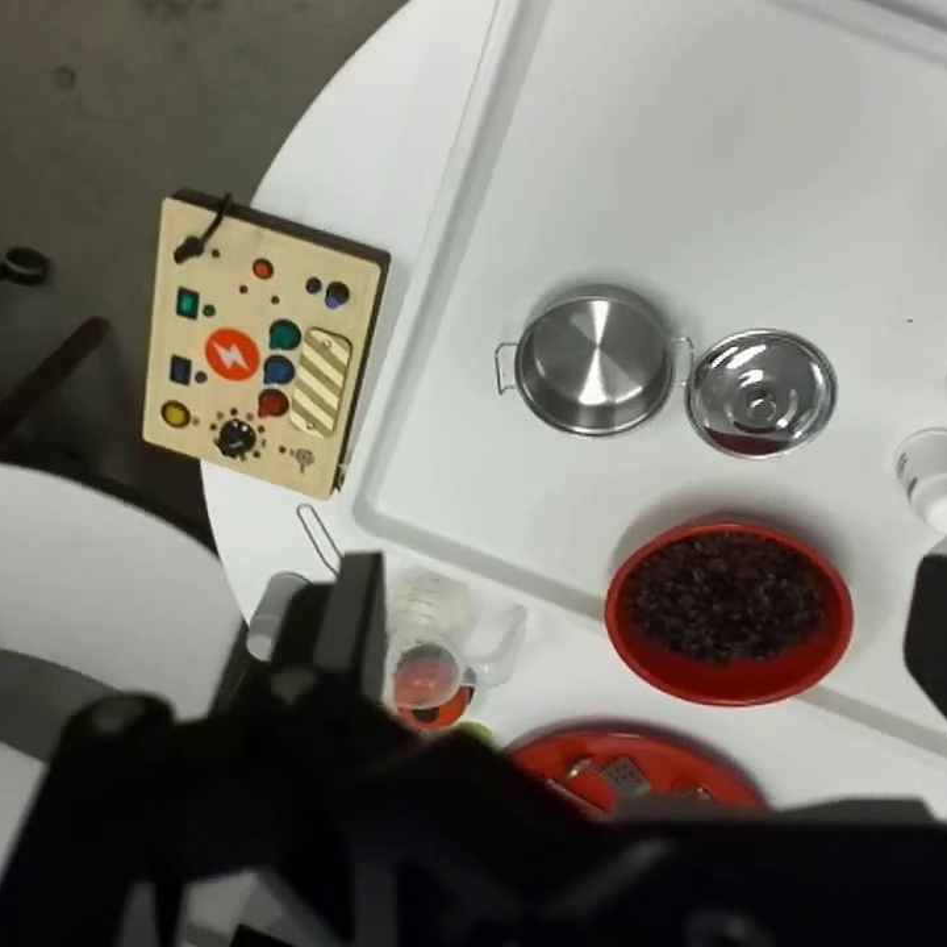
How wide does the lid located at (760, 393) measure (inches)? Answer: 3.6
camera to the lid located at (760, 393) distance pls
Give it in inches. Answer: 24.8
